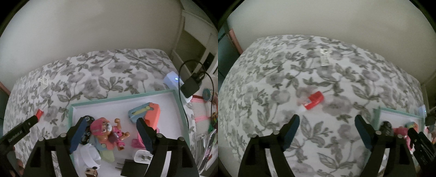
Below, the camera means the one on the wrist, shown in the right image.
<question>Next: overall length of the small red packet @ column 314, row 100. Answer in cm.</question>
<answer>about 5cm</answer>
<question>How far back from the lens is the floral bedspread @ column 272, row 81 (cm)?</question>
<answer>about 23cm</answer>
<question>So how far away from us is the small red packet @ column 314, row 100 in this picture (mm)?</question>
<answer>about 191mm</answer>
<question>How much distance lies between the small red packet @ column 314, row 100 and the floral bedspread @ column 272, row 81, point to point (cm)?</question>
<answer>about 16cm</answer>
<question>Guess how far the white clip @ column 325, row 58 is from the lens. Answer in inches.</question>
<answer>about 10in</answer>
